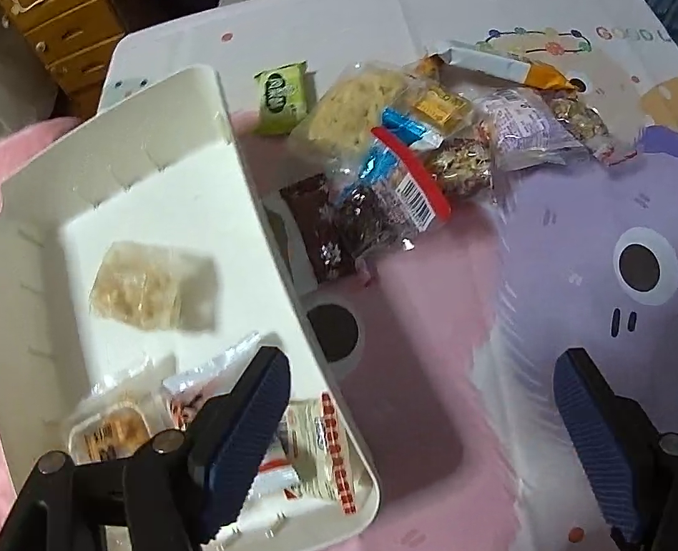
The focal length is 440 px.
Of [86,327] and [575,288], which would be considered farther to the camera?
[86,327]

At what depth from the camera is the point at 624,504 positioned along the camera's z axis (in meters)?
0.062

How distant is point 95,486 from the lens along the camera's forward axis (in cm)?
7.6

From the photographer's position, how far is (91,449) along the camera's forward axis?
0.261 metres

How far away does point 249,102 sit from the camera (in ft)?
1.244

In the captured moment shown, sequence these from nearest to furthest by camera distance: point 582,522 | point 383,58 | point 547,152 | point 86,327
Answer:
point 582,522
point 547,152
point 86,327
point 383,58

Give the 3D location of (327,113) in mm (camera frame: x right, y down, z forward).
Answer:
(-12, -125, 328)

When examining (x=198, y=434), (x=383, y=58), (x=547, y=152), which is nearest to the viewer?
(x=198, y=434)

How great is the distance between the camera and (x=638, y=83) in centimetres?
34.1

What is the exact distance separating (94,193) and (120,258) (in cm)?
9.5

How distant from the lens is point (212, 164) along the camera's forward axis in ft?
1.180

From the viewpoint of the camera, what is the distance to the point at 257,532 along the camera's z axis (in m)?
0.263

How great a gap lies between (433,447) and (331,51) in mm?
357

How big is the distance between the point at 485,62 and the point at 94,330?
0.393 metres

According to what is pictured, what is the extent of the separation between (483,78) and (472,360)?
0.831ft

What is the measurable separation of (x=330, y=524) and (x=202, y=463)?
0.574 feet

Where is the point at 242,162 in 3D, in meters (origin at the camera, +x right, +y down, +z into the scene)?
(-0.061, -0.068, 0.261)

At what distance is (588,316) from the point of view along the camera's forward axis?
0.287m

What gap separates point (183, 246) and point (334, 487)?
0.216 metres

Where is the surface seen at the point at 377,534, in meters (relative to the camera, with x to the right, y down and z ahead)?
(0.019, 0.177, 0.264)

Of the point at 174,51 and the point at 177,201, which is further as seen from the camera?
the point at 174,51

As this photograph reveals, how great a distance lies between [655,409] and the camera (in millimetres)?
258

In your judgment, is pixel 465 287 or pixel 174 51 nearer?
pixel 465 287
